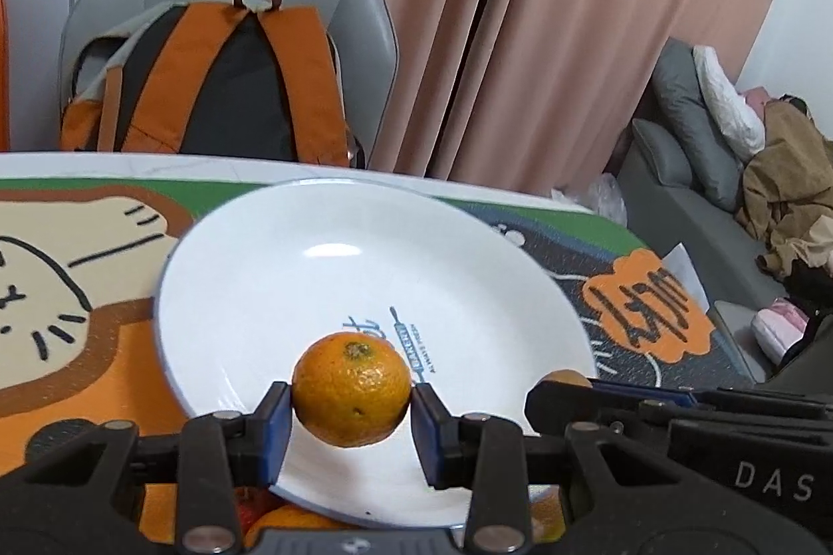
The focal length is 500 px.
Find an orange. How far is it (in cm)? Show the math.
Pixel: (349, 389)
Endpoints: (352, 331), (352, 448)
Size in pixels = 448 - 331 = 117 px
Actual size: about 3.5 cm
Depth = focal length * actual size / size in pixels = 500 * 3.5 / 117 = 15.0 cm
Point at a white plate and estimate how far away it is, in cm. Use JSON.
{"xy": [292, 260], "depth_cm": 25.9}
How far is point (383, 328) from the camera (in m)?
0.252
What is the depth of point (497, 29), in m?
1.321
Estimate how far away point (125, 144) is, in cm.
48.6
